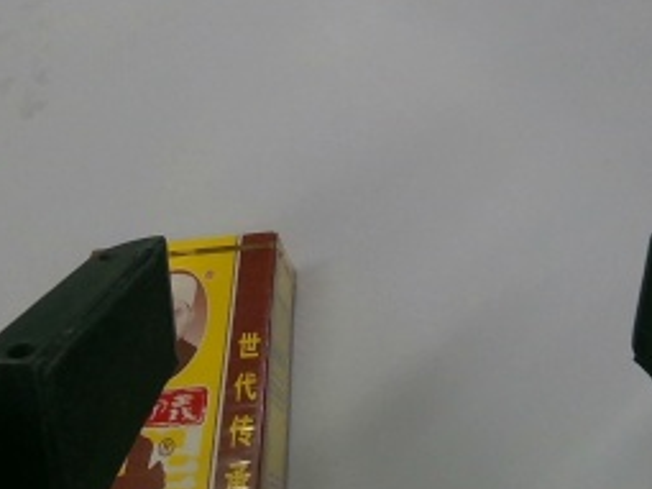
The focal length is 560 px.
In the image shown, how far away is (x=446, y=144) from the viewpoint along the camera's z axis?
0.199 m

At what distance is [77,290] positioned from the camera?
0.078 m

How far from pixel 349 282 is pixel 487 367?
0.049 metres

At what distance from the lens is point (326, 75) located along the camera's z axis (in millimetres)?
231

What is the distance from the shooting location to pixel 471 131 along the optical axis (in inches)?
7.84

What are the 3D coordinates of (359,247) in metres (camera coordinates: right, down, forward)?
(0.011, 0.001, 0.183)

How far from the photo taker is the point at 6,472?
6.6cm

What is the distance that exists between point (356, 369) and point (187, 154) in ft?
0.374

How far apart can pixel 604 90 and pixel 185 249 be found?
15.8cm

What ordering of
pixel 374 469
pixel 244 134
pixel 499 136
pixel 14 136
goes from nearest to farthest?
pixel 374 469 → pixel 499 136 → pixel 244 134 → pixel 14 136

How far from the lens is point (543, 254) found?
0.168 m

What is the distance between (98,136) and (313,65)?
0.316 feet

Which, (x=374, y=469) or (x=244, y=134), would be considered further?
(x=244, y=134)

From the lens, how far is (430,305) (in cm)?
16.6

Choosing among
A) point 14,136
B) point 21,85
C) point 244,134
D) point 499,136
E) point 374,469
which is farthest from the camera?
point 21,85

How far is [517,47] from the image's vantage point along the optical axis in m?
0.218

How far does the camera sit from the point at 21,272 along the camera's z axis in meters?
0.206

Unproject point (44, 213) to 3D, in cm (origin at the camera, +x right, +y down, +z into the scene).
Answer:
(-10.9, -1.2, 21.9)

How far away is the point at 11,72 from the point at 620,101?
276 millimetres

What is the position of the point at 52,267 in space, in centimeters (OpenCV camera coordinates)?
(-9.9, 0.8, 20.4)

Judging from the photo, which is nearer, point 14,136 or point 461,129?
point 461,129

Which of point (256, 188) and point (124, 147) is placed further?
point (124, 147)

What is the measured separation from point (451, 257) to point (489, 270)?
12 millimetres
